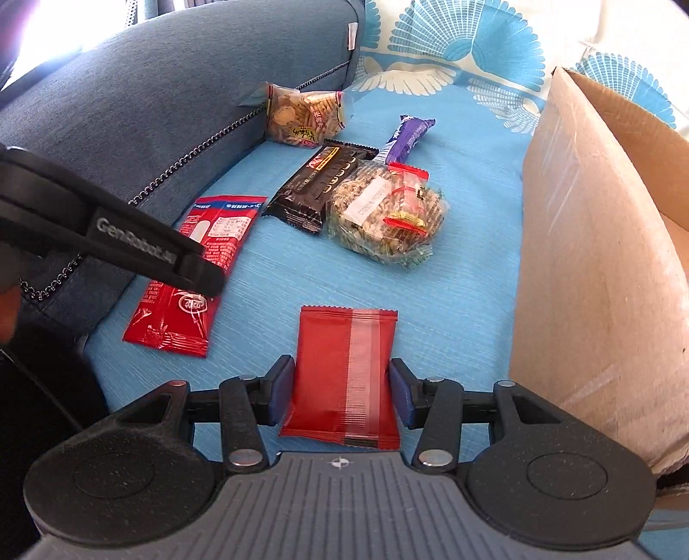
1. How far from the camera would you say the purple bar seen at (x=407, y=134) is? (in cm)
about 27.7 cm
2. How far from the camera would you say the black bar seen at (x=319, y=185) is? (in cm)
about 24.2 cm
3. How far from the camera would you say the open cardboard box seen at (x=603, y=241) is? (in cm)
about 9.2 cm
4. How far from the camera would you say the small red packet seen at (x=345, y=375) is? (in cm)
about 13.9 cm
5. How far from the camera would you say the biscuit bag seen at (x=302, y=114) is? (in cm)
about 28.0 cm
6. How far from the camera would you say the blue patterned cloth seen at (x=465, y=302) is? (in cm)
about 19.7 cm
